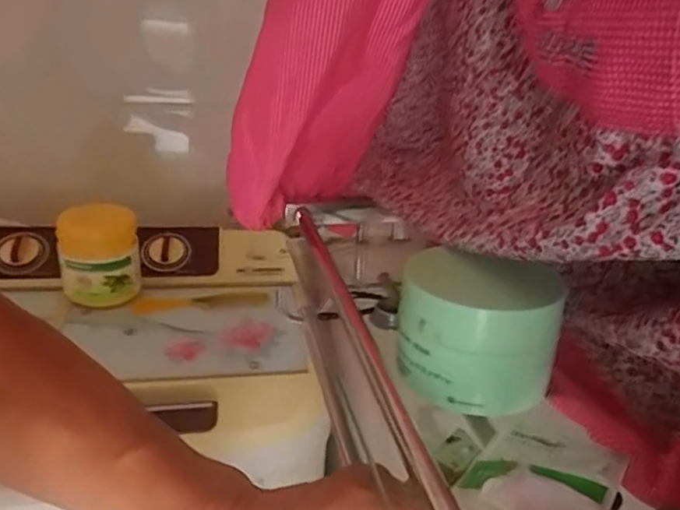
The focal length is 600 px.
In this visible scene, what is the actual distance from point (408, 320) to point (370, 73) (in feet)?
0.653

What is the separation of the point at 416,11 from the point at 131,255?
664 millimetres

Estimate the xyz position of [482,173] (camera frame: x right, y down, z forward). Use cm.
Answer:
(8.3, -4.7, 34.6)

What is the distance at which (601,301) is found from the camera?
0.913ft

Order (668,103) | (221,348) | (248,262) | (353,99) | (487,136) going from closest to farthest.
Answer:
(668,103), (487,136), (353,99), (221,348), (248,262)

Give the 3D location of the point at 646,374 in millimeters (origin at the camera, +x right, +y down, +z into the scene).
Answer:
(148, 58, 285)

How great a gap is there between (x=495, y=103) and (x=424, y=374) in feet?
0.532

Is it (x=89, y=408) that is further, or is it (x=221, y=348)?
(x=221, y=348)

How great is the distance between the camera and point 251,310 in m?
0.940

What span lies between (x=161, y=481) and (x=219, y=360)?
1.774 ft

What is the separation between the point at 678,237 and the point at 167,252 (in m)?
0.948

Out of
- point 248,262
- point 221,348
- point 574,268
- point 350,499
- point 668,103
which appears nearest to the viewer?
point 668,103

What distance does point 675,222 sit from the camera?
0.197m

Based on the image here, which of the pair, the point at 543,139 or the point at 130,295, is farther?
the point at 130,295

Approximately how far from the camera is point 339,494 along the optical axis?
27.0 cm

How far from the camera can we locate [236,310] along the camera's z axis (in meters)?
0.939

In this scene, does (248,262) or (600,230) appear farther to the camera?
(248,262)

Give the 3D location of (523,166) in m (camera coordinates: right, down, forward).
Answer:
(0.100, -0.049, 0.325)

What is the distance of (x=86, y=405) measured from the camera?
1.139 feet

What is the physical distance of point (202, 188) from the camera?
1485mm

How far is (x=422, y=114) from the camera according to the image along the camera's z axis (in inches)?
20.92

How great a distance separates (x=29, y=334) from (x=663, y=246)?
0.347 meters

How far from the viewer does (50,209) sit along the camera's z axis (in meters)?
1.180
